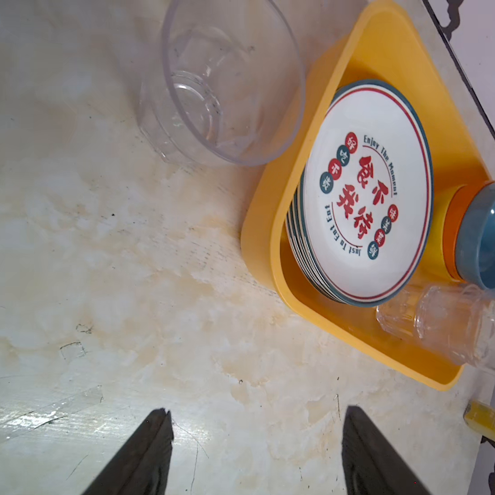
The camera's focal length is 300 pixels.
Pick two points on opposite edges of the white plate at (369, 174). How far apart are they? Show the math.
Physical size ~ 19.6 cm
Edges: (345, 302), (390, 86)
Size in pixels = sqrt((390 - 345)**2 + (302 - 86)**2) = 221 px
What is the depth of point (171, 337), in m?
0.24
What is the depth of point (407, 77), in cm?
28.5
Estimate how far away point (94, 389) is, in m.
0.21
